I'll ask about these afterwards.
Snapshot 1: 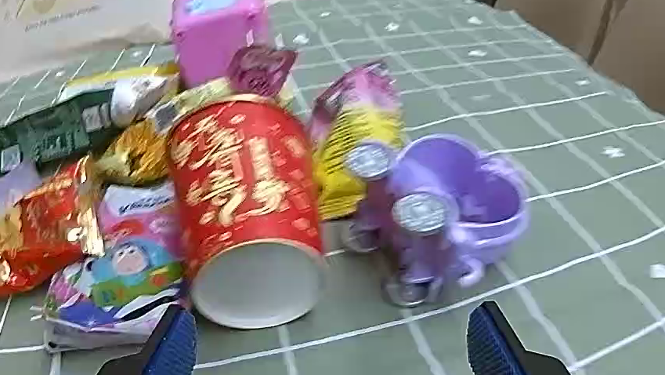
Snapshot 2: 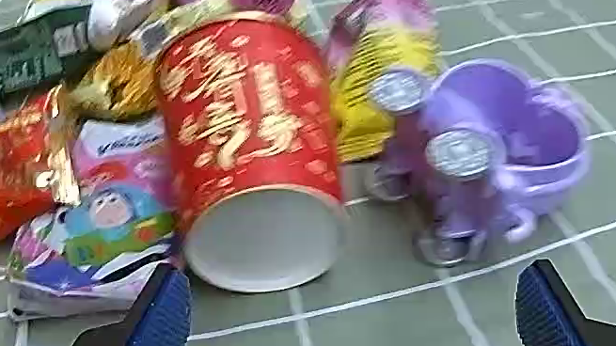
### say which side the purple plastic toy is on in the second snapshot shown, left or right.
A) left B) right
B

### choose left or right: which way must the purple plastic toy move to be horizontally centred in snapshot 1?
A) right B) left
B

